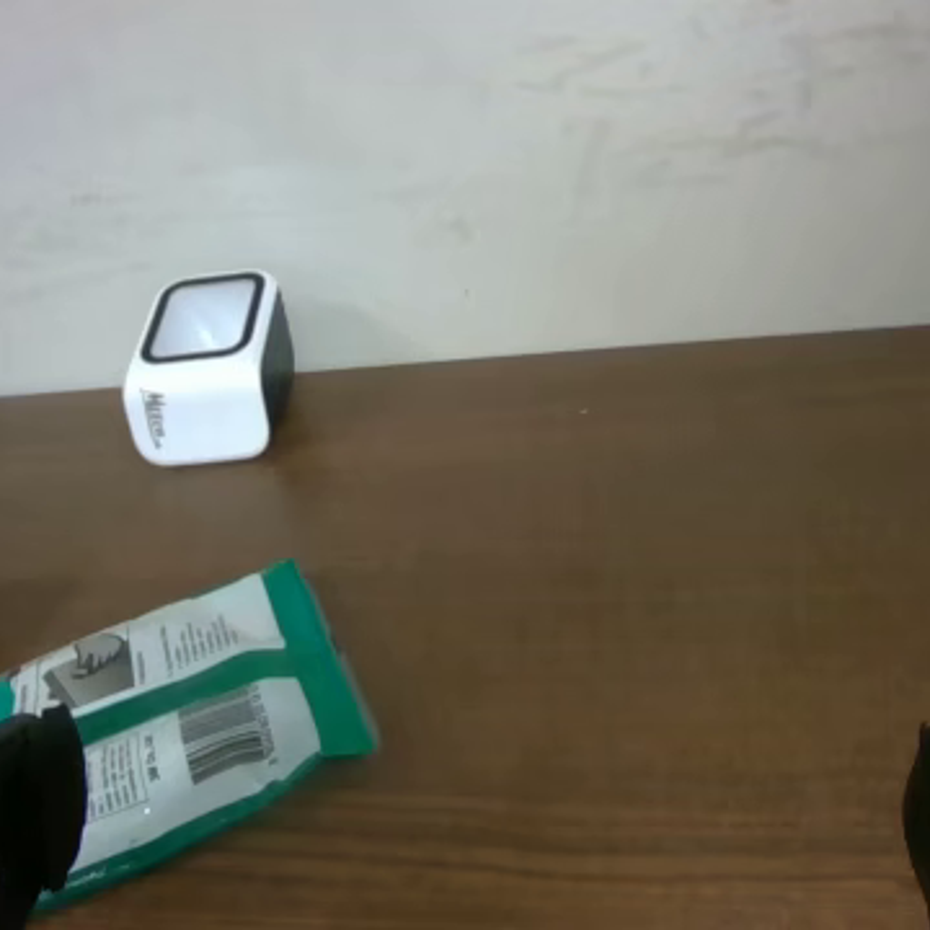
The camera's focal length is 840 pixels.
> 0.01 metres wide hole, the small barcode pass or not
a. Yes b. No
b
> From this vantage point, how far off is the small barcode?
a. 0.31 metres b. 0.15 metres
a
